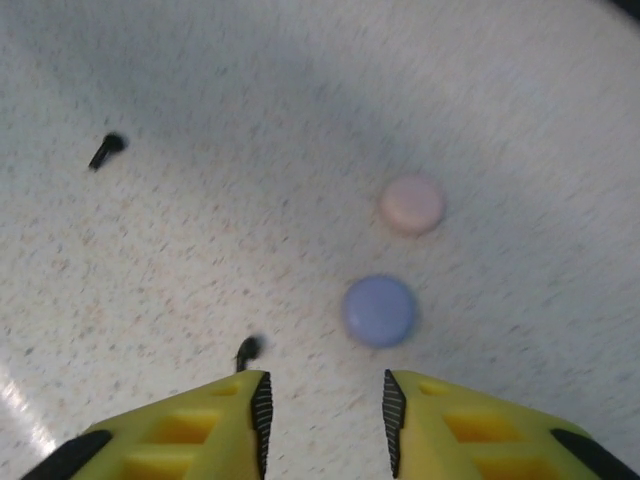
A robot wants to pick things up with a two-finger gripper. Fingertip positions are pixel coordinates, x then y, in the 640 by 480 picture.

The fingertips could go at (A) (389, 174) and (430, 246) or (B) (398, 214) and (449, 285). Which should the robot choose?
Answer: A

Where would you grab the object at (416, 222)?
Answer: [[373, 183], [445, 237]]

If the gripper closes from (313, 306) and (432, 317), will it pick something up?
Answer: Yes

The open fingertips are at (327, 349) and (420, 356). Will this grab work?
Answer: No

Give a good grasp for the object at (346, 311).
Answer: [[345, 273], [405, 356]]

